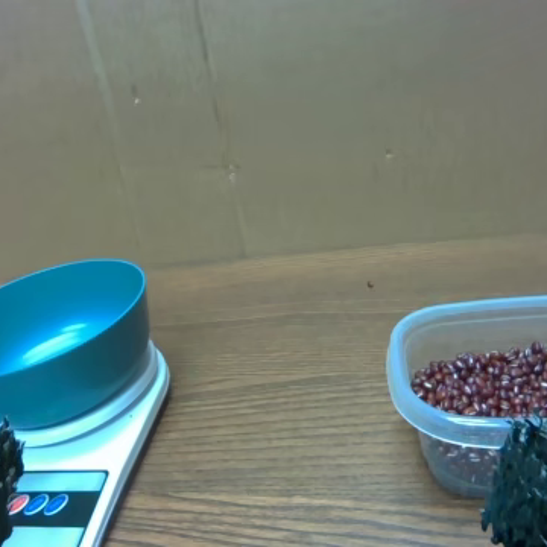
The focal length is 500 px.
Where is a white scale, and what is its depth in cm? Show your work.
Location: (81, 455)
Opposite edges: (41, 428), (132, 469)
Size in pixels = √((132 - 41)² + (469 - 428)²) = 100 px
Actual size ≈ 7.2 cm
Distance from the camera = focal length × actual size / size in pixels = 500 × 7.2 / 100 = 36.0 cm
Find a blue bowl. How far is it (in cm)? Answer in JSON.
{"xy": [38, 341], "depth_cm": 44.2}
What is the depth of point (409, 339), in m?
0.320
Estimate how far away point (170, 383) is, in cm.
43.4
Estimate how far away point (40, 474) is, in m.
0.331
